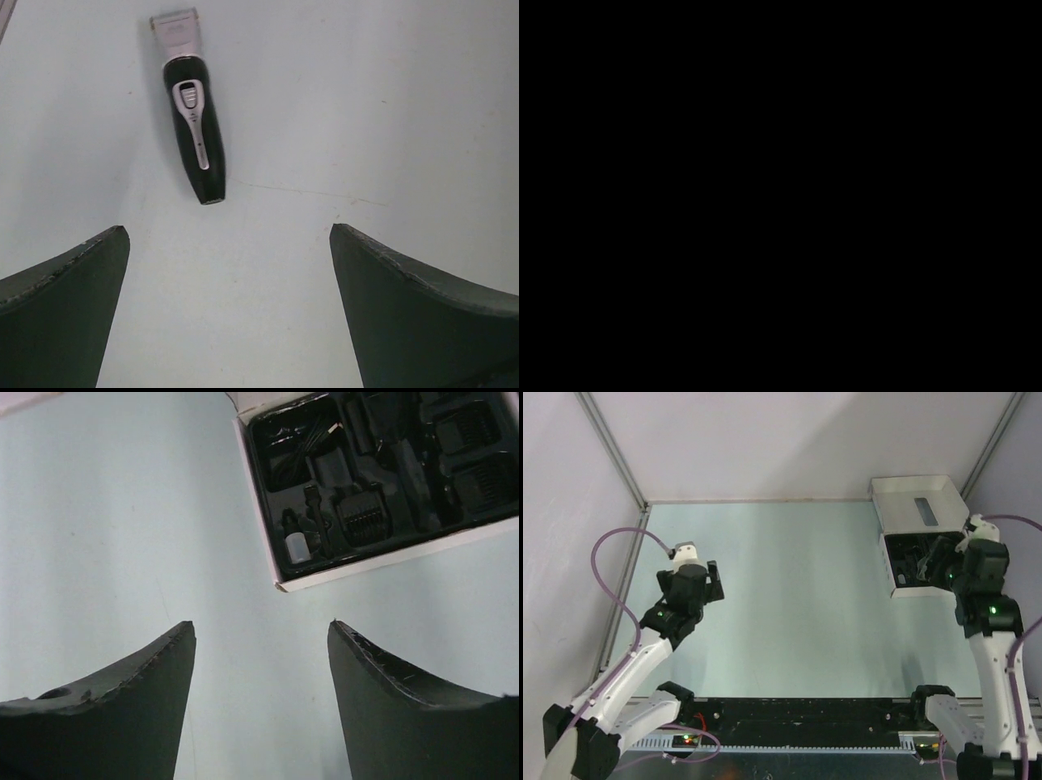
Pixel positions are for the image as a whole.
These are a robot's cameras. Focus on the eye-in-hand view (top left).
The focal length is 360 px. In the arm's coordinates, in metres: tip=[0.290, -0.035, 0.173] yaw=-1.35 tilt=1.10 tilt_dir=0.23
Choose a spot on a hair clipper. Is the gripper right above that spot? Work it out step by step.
Hair clipper: at (195, 128)
Spot straight below the gripper: (234, 254)
Offset right in the picture ≈ -0.031 m
Offset up in the picture ≈ 0.100 m
Picture right, in the arm's axes = (cos(yaw), sin(yaw)) = (cos(-1.35), sin(-1.35)) = (0.219, -0.976)
Picture up, in the arm's axes = (-sin(yaw), cos(yaw)) = (0.976, 0.219)
Move = offset right × picture right + offset up × picture up = -0.031 × (0.219, -0.976) + 0.100 × (0.976, 0.219) = (0.091, 0.052) m
Goal = tip + move = (0.290, -0.035) + (0.091, 0.052) = (0.381, 0.017) m
Length of the move = √(0.091² + 0.052²) = 0.105 m
Lined up (within 0.02 m)? 0.105 ≥ 0.02, so no
